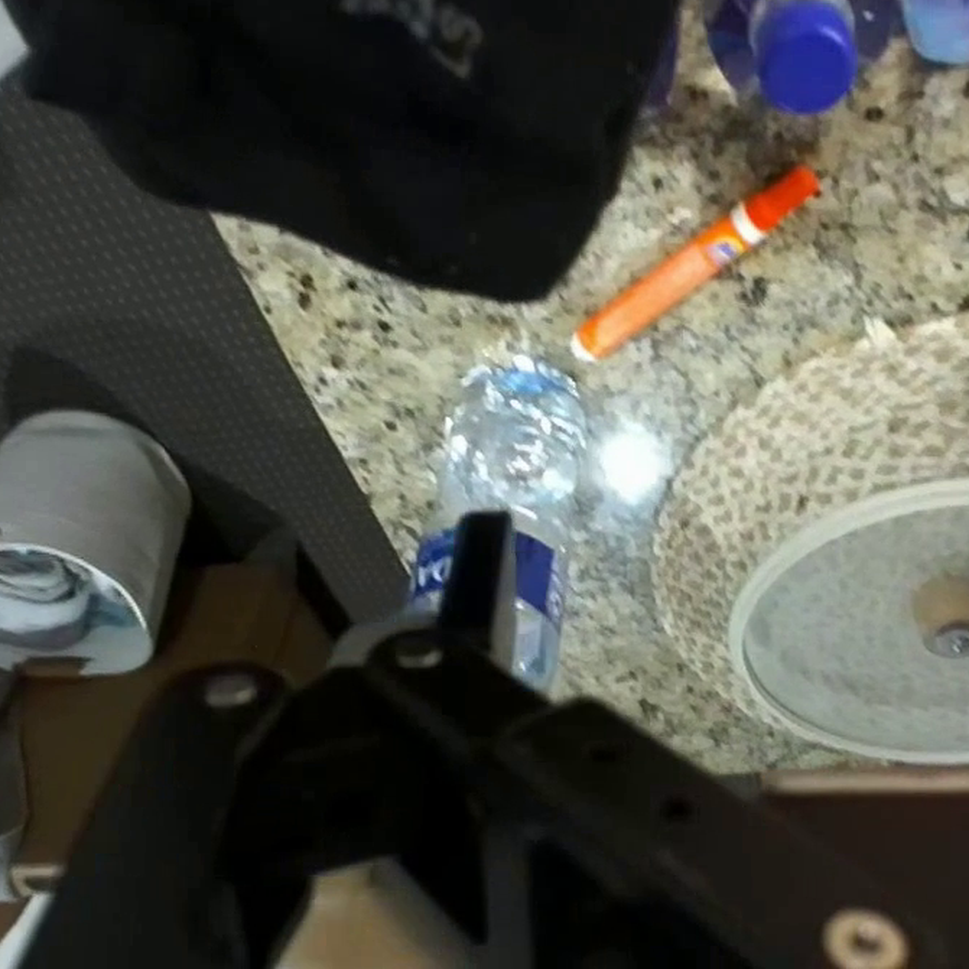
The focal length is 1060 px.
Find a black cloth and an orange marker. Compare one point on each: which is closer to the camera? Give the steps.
Black cloth: at (363, 85), depth ≈ 16.0 cm
Orange marker: at (678, 277), depth ≈ 44.5 cm
Depths: 16.0 < 44.5
Closer to the camera: black cloth
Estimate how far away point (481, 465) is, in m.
0.481
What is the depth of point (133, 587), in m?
1.791
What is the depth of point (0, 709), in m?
1.870
